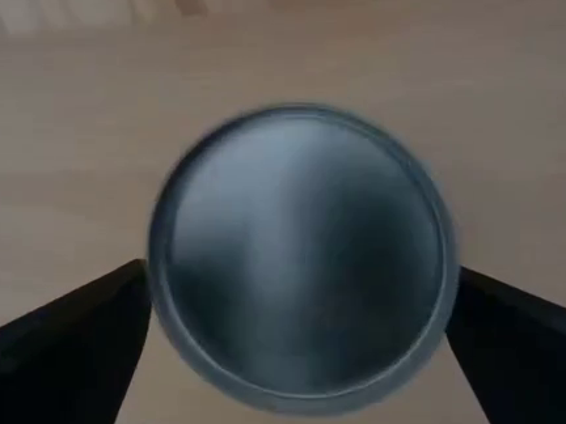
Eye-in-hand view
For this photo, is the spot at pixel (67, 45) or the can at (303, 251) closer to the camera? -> The can at (303, 251)
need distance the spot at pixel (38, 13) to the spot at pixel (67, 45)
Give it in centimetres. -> ~6.6 cm
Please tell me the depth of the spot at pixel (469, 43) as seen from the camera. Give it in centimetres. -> ~17.8 cm
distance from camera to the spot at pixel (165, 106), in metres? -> ~0.202 m
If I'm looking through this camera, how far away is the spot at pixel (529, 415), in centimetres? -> ~7.8 cm
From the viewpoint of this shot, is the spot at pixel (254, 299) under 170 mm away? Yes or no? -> Yes
